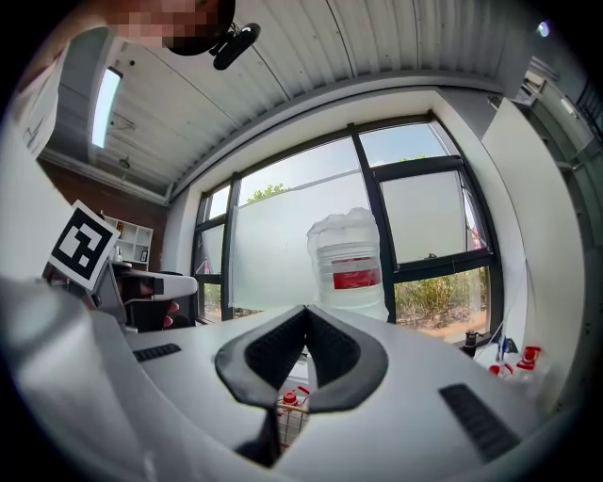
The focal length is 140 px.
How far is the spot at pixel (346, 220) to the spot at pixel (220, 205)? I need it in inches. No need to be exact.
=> Approx. 88 inches
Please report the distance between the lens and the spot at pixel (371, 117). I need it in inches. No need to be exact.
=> Approx. 44 inches
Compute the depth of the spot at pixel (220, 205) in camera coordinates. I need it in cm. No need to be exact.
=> Approx. 206 centimeters
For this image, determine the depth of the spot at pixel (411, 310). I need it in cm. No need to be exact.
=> Approx. 94 centimeters
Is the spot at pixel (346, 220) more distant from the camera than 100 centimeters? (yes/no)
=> No
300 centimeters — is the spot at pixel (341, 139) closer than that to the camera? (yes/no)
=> Yes
